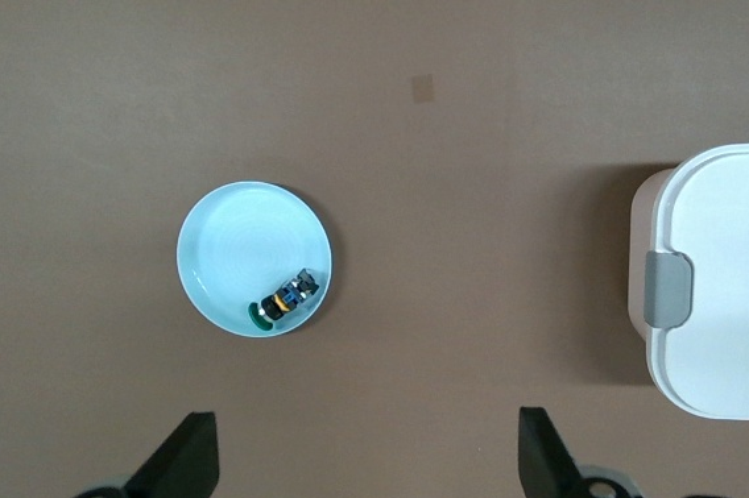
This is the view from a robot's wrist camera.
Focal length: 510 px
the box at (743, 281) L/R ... Right
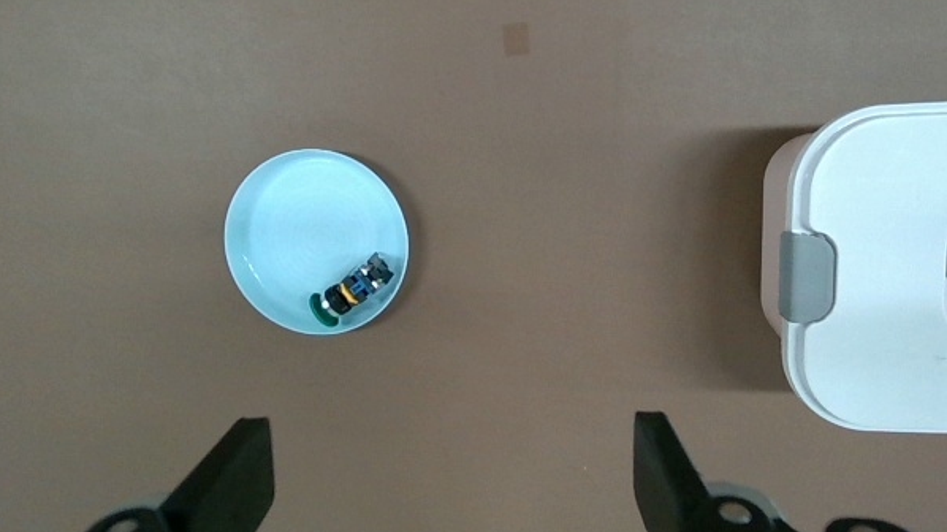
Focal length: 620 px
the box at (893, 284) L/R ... Right
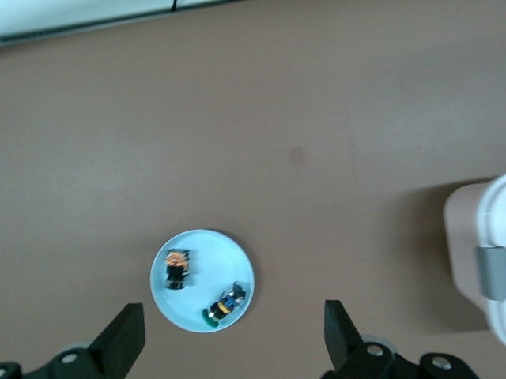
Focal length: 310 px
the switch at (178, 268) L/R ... Left
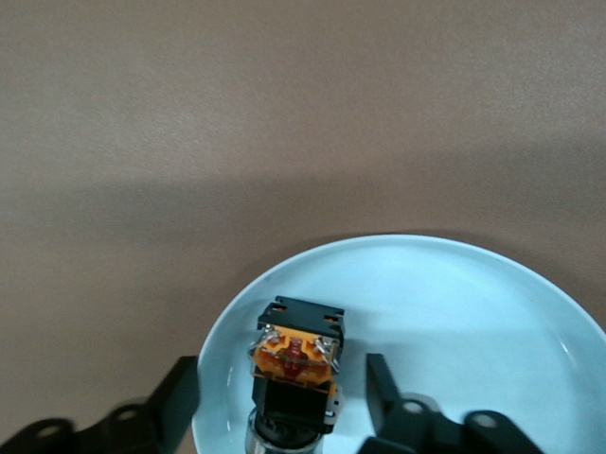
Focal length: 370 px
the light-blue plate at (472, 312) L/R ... Right
